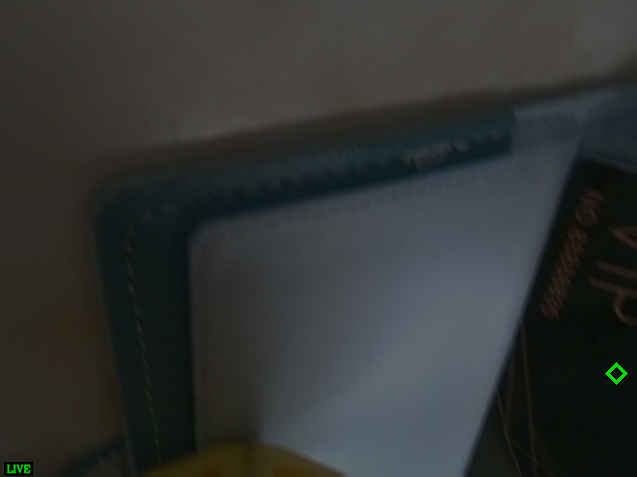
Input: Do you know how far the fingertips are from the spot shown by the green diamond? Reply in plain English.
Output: Around 6.3 cm to the spot shown by the green diamond.
